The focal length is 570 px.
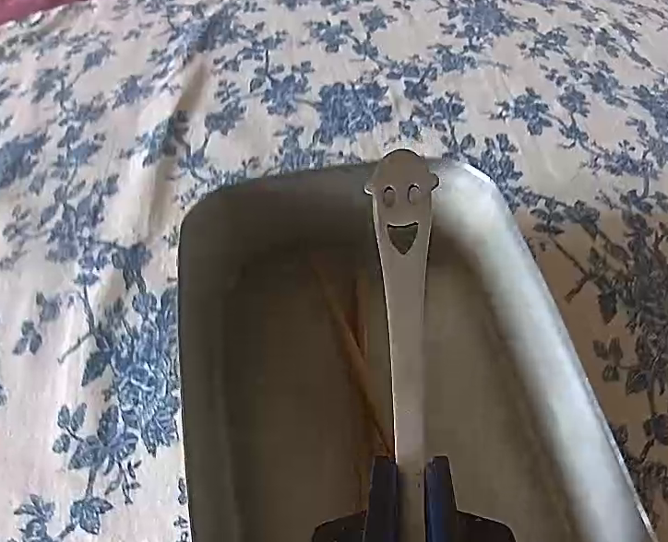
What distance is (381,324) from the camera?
233 mm

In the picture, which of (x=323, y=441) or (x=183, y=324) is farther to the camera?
(x=323, y=441)

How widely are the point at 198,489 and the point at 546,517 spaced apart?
0.400ft

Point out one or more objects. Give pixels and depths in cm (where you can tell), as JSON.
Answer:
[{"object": "steel spoon", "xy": [407, 296], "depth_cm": 14.9}, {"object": "open metal tin", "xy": [219, 351]}]

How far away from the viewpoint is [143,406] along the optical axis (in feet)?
0.712

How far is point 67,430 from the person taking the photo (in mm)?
209

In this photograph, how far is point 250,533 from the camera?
181 millimetres

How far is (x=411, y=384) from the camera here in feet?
0.434

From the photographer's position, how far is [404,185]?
0.174 meters

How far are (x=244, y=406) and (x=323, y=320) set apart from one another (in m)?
0.050

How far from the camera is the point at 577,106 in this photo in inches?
13.69

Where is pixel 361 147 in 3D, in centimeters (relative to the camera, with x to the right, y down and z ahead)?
(1.4, -7.0, 31.6)

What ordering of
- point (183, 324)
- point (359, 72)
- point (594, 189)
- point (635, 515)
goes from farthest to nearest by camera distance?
1. point (359, 72)
2. point (594, 189)
3. point (183, 324)
4. point (635, 515)

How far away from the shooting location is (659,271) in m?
0.253

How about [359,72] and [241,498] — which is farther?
[359,72]

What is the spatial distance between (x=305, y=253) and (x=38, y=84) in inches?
12.37

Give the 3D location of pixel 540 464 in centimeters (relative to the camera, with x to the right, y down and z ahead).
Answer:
(7.6, 7.1, 19.2)
